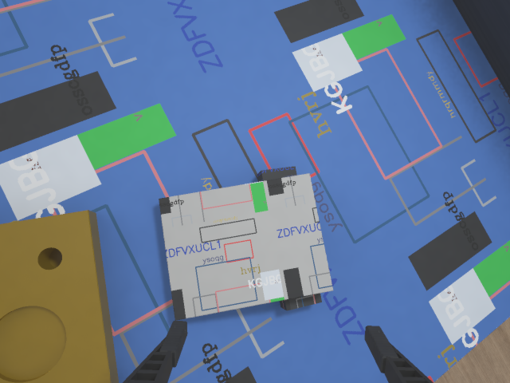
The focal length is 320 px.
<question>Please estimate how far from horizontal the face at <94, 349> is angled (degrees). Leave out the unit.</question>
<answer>0</answer>
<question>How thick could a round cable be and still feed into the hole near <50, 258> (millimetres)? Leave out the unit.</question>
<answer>15</answer>
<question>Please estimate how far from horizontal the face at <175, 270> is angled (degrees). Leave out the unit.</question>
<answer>11</answer>
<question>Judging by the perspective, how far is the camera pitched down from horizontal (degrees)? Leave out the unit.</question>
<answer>74</answer>
